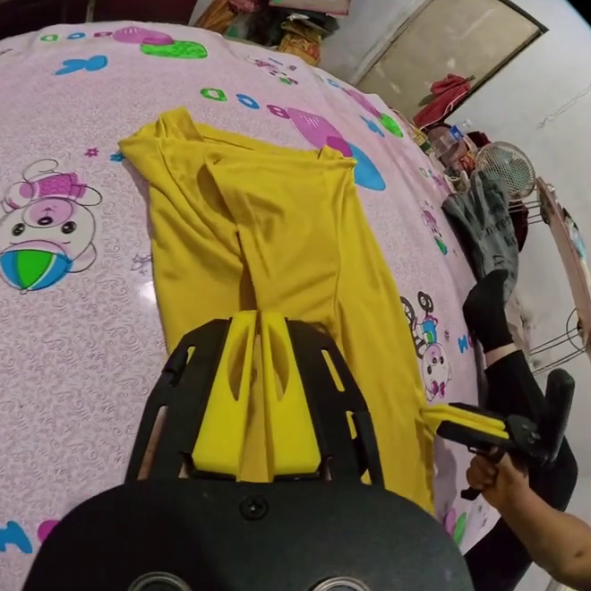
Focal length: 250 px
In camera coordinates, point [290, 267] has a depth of 23.8 cm.
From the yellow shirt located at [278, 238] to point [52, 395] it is 22.9 cm.
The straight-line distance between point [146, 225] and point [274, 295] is 12.7 cm.
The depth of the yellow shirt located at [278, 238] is 23.7 cm.
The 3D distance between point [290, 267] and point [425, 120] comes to 177.5 cm.
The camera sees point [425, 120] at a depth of 131.6 cm.
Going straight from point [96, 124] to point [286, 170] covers 22.9 cm.
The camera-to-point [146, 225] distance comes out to 18.3 cm.
